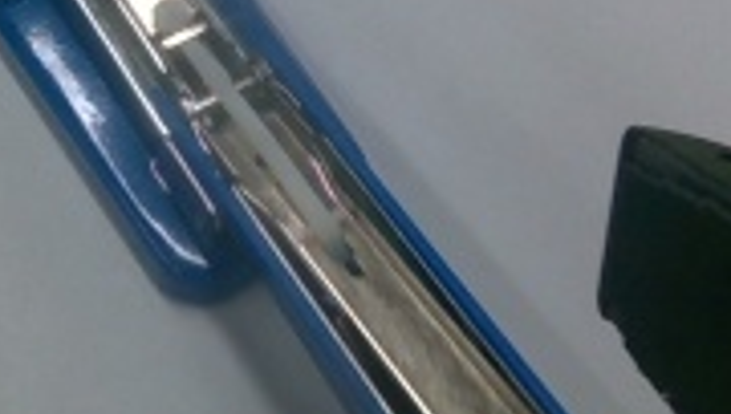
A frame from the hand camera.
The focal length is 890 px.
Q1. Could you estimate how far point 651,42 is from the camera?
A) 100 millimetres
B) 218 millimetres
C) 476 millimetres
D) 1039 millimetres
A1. B) 218 millimetres

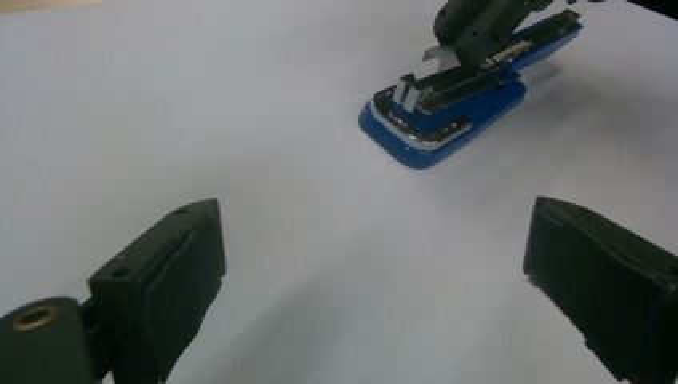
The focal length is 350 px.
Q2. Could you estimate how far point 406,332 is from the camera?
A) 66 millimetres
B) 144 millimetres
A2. B) 144 millimetres

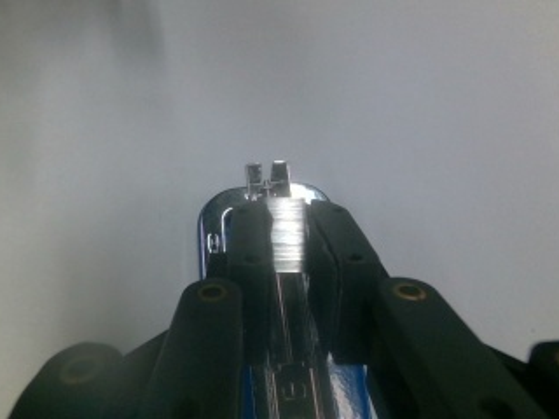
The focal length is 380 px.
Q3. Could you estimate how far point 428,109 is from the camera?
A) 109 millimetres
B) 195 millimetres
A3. B) 195 millimetres

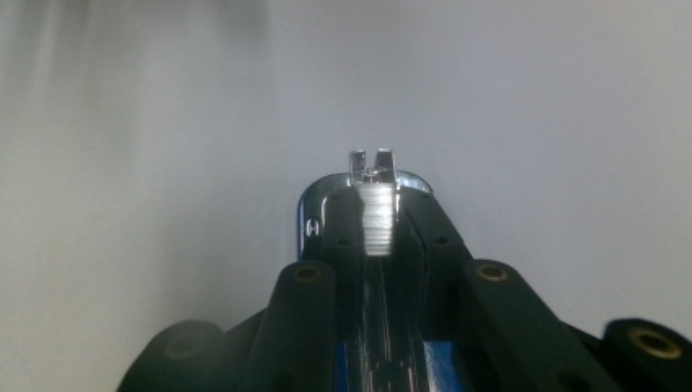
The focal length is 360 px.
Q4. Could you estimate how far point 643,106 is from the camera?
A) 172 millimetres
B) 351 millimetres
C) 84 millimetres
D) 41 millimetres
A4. A) 172 millimetres

